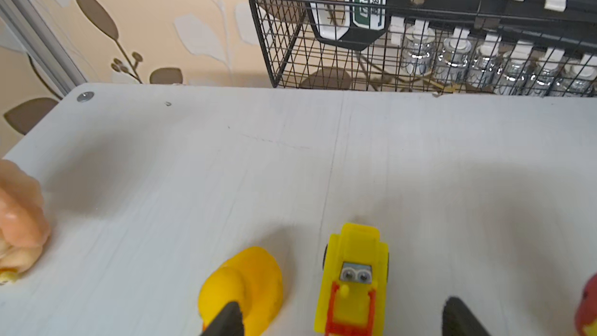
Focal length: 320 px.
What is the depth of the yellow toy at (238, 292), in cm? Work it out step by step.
True size: about 3.4 cm
Edge pixels: (216, 270), (269, 324)
Size in pixels = sqrt((269 - 216)^2 + (324 - 270)^2) = 76 px
Distance = focal length * true size / size in pixels = 320 * 3.4 / 76 = 14.3 cm
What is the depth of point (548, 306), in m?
0.14
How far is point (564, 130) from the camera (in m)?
0.21
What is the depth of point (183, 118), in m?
0.25
